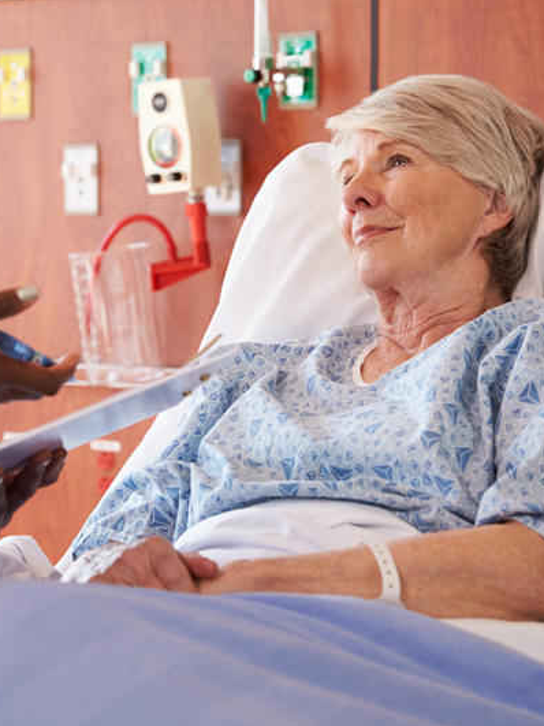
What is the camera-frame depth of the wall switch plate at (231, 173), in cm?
280.7
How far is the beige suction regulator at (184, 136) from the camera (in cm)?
269.1
